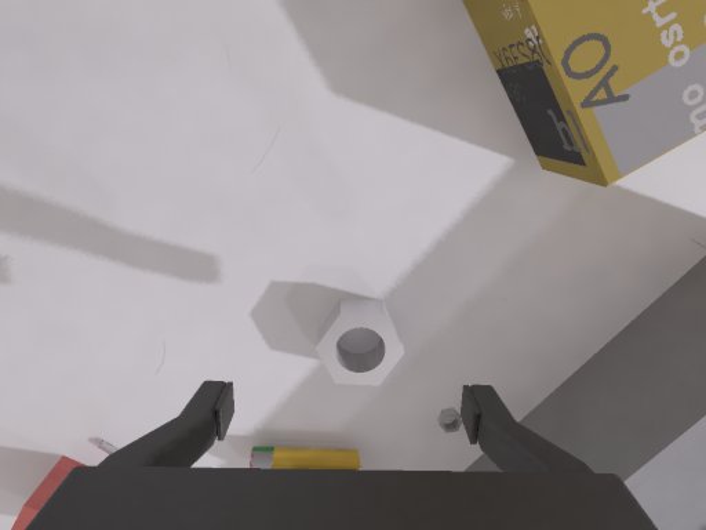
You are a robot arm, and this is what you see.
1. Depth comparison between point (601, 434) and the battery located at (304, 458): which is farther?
battery located at (304, 458)
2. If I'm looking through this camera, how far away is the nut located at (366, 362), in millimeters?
215
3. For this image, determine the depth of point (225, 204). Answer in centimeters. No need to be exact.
20
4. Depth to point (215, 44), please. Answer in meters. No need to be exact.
0.18
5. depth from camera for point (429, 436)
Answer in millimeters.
238
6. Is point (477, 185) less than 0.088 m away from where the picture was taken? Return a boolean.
False
